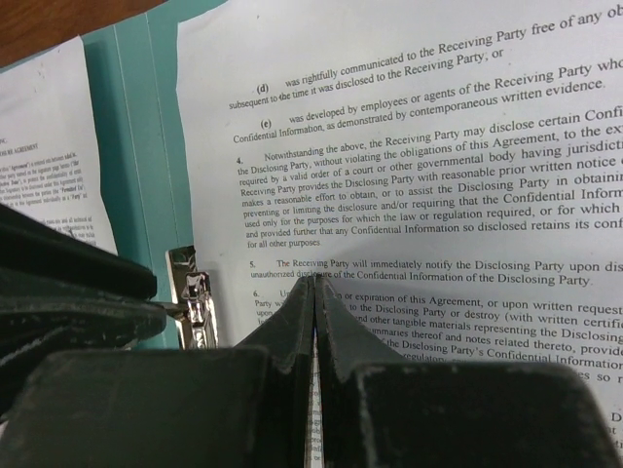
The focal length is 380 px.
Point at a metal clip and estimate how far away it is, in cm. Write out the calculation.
Position in the image: (196, 317)
Opposite edges: (174, 301), (210, 295)
Size in the image = √((210 − 174)² + (301 − 295)²) = 36 px
Real size ≈ 1.6 cm
Depth = focal length × real size ÷ size in the image = 380 × 1.6 ÷ 36 = 16.9 cm
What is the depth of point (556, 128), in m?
0.109
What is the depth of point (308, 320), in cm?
10.0
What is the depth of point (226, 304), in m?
0.172
